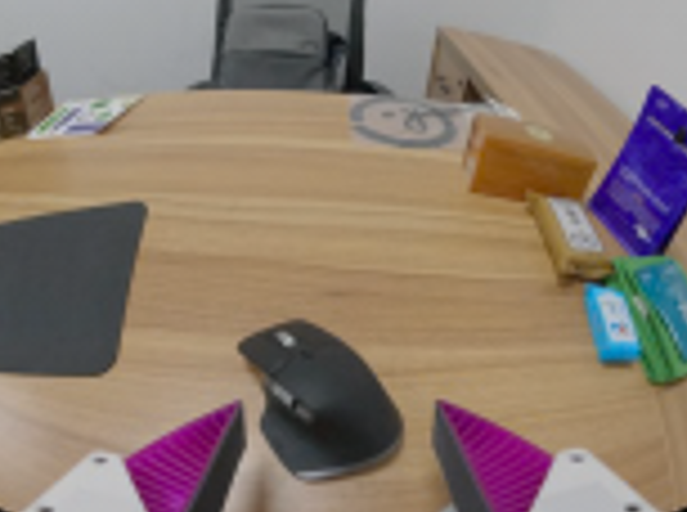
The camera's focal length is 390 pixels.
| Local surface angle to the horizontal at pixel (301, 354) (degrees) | 21 degrees |
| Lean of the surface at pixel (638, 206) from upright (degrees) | 11 degrees |
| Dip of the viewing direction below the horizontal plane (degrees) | 45 degrees |
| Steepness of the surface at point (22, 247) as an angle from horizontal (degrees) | 1 degree |
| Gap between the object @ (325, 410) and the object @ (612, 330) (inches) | 7.6in |
